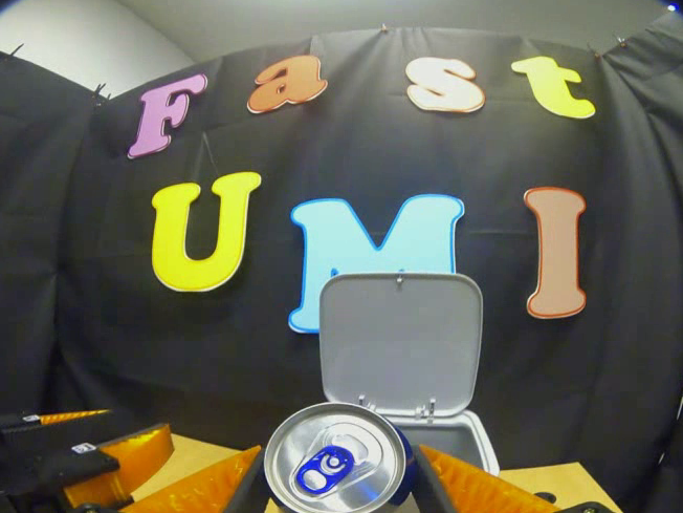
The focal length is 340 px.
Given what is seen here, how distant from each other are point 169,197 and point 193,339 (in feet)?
1.287

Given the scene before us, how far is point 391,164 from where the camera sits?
64.2cm

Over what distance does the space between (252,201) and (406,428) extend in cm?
57.0

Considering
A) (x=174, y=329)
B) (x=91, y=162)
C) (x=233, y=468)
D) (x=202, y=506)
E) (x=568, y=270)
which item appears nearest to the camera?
(x=202, y=506)

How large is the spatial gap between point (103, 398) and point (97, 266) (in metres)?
0.438

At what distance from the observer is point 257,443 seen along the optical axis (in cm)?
61.7

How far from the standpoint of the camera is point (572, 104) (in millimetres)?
585

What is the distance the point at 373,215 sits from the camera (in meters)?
0.625

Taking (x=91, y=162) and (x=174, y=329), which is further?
(x=91, y=162)

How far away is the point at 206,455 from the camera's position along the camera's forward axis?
57.2 cm

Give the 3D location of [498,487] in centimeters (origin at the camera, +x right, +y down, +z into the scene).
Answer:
(5.8, 9.1, 8.2)

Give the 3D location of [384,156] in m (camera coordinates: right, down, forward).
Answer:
(0.087, -0.232, 0.648)

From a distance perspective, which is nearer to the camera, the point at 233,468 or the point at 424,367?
the point at 233,468

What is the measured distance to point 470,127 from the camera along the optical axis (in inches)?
24.70

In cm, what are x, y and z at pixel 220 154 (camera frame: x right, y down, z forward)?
(-28.6, -28.7, 73.5)

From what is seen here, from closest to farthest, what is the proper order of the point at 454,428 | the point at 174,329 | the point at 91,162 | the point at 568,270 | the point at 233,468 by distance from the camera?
the point at 233,468, the point at 454,428, the point at 568,270, the point at 174,329, the point at 91,162

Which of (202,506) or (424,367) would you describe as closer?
(202,506)

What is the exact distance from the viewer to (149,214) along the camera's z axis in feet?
2.432

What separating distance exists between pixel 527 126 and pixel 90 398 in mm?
1406

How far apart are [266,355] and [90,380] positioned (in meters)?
0.631

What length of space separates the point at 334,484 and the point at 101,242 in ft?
3.174

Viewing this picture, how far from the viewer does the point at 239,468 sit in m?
0.108

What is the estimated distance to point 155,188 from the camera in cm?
75.4
